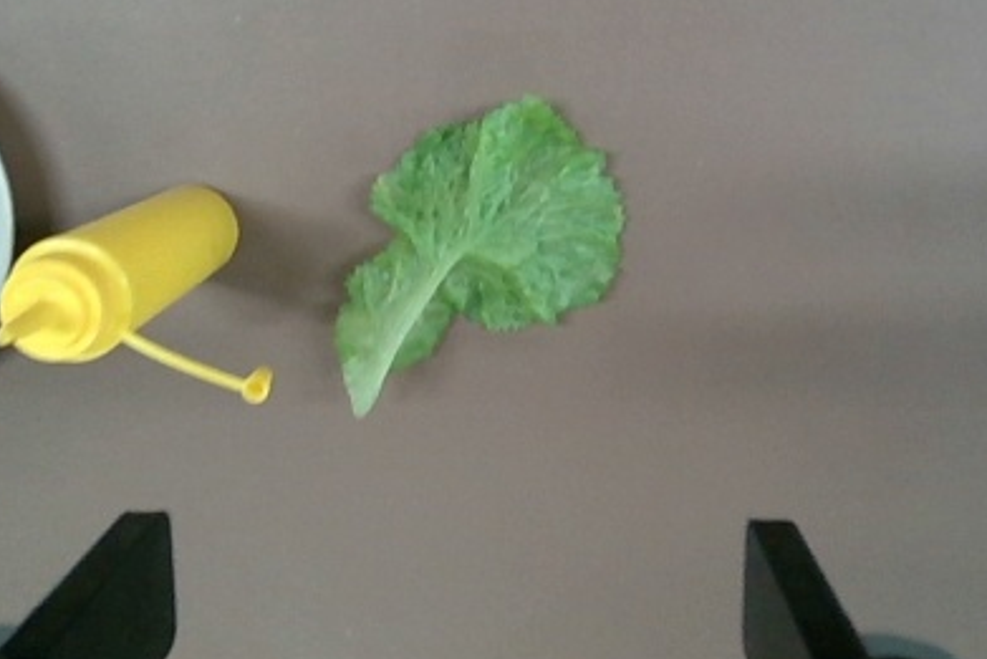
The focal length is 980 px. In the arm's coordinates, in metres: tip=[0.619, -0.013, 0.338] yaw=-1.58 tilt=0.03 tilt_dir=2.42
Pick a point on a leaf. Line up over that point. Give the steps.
Leaf: at (506, 213)
Where the gripper would land: (517, 216)
Gap right in the picture ≈ -0.006 m
Gap up in the picture ≈ 0.002 m
Picture right, in the arm's axes = (cos(yaw), sin(yaw)) = (cos(-1.58), sin(-1.58)) = (-0.009, -1.000)
Picture up, in the arm's axes = (-sin(yaw), cos(yaw)) = (1.000, -0.009)
Move = gap right × picture right + gap up × picture up = -0.006 × (-0.009, -1.000) + 0.002 × (1.000, -0.009) = (0.002, 0.006) m
Goal = tip + move = (0.619, -0.013) + (0.002, 0.006) = (0.621, -0.007) m
Distance to move = √(0.002² + 0.006²) = 0.006 m
Lined up before the move (within 0.02 m)? 0.006 < 0.02, so yes
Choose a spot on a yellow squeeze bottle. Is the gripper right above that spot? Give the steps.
Yellow squeeze bottle: at (79, 296)
Where the gripper would land: (517, 216)
Gap right in the picture ≈ -0.155 m
Gap up in the picture ≈ -0.004 m
Picture right, in the arm's axes = (cos(yaw), sin(yaw)) = (cos(-1.58), sin(-1.58)) = (-0.009, -1.000)
Picture up, in the arm's axes = (-sin(yaw), cos(yaw)) = (1.000, -0.009)
Move = gap right × picture right + gap up × picture up = -0.155 × (-0.009, -1.000) + (-0.004) × (1.000, -0.009) = (-0.003, 0.155) m
Goal = tip + move = (0.619, -0.013) + (-0.003, 0.155) = (0.616, 0.142) m
Distance to move = √((-0.003)² + 0.155²) = 0.155 m
Lined up (within 0.02 m)? 0.155 ≥ 0.02, so no
